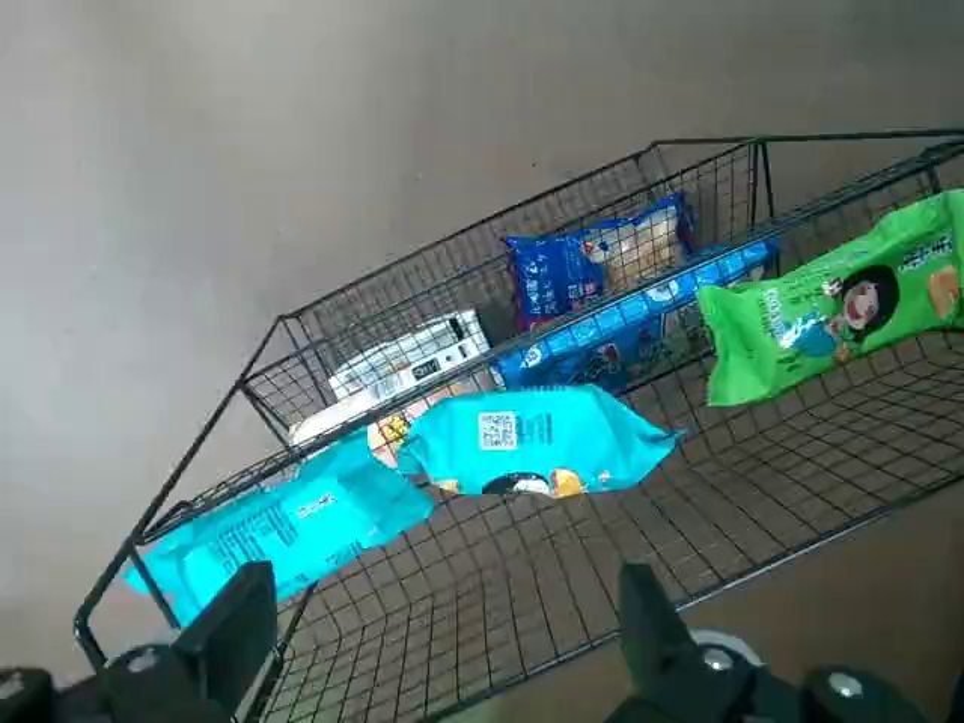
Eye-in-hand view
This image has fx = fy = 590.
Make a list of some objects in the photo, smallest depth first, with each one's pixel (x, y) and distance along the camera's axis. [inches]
- turquoise snack bag: [561, 442]; 9.6 in
- green snack bag: [886, 285]; 9.6 in
- turquoise snack bag: [342, 502]; 9.7 in
- blue snack bag: [618, 344]; 17.0 in
- blue snack bag: [555, 274]; 22.4 in
- black wire basket: [476, 600]; 26.0 in

